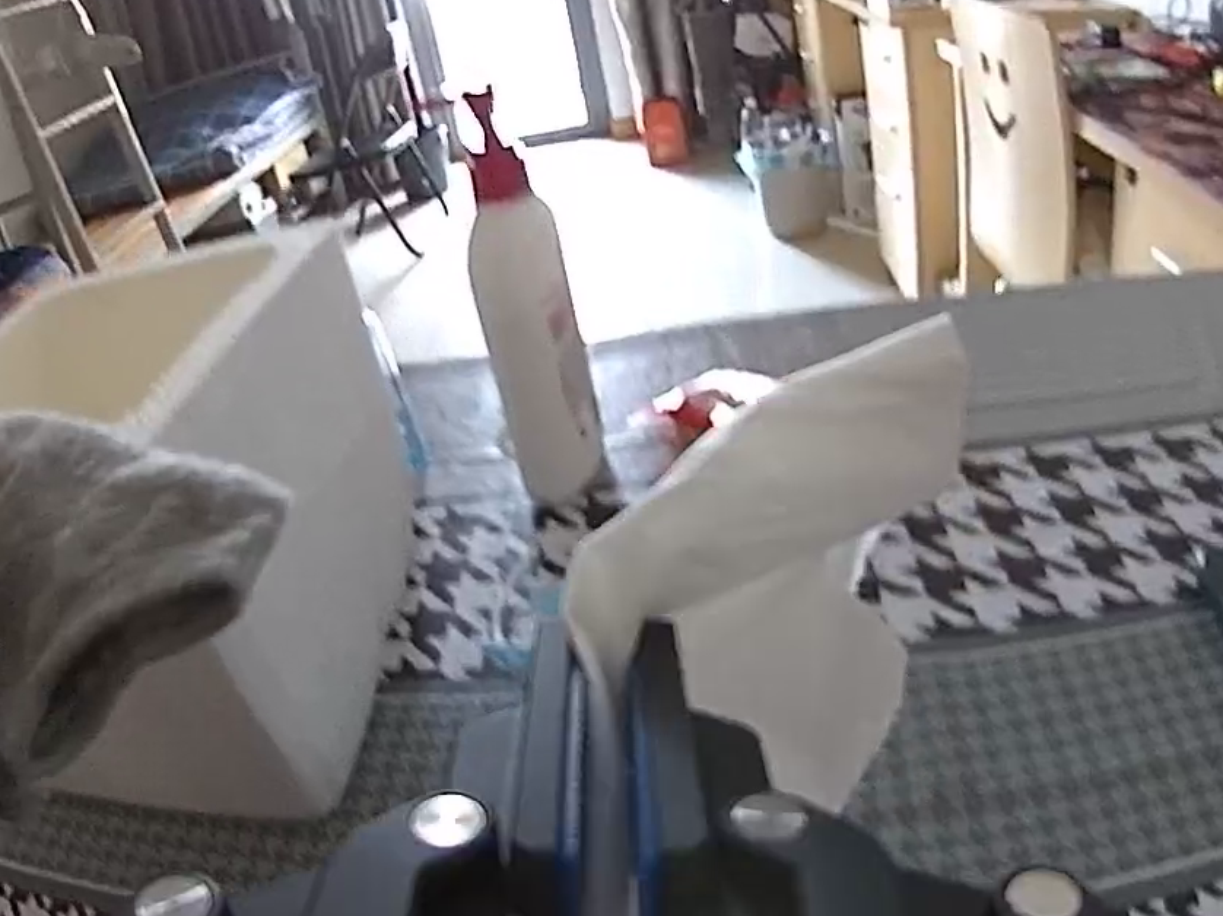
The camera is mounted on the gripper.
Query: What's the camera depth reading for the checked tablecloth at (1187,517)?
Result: 33.7 cm
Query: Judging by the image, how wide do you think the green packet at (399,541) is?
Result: Can't see any green packet
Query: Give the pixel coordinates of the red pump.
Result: (531,331)
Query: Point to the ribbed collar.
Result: No ribbed collar in this image
